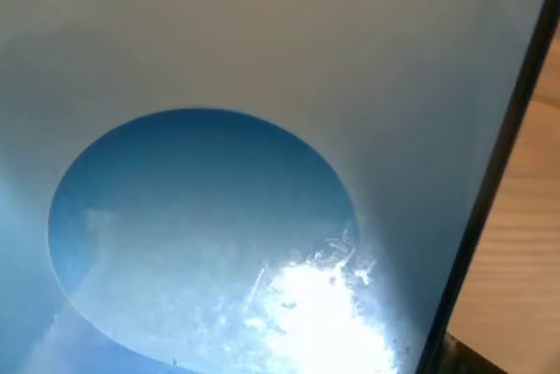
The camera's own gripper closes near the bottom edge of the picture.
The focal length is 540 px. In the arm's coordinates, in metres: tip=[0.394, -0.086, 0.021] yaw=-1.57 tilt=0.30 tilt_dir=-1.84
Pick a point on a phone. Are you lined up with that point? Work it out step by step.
Phone: pixel (225, 53)
Spot straight below the gripper: (197, 362)
Offset right in the picture: about 0.002 m
Offset up in the picture: about 0.058 m
Picture right, in the arm's axes = (cos(yaw), sin(yaw)) = (cos(-1.57), sin(-1.57)) = (0.001, -1.000)
Picture up, in the arm's axes = (-sin(yaw), cos(yaw)) = (1.000, 0.001)
Move = offset right * picture right + offset up * picture up = 0.002 * (0.001, -1.000) + 0.058 * (1.000, 0.001) = (0.058, -0.002) m
New position = tip + move = (0.394, -0.086) + (0.058, -0.002) = (0.452, -0.088) m
Distance to move = sqrt(0.058^2 + (-0.002)^2) = 0.058 m
Lined up (within 0.02 m)? 0.058 >= 0.02, so no
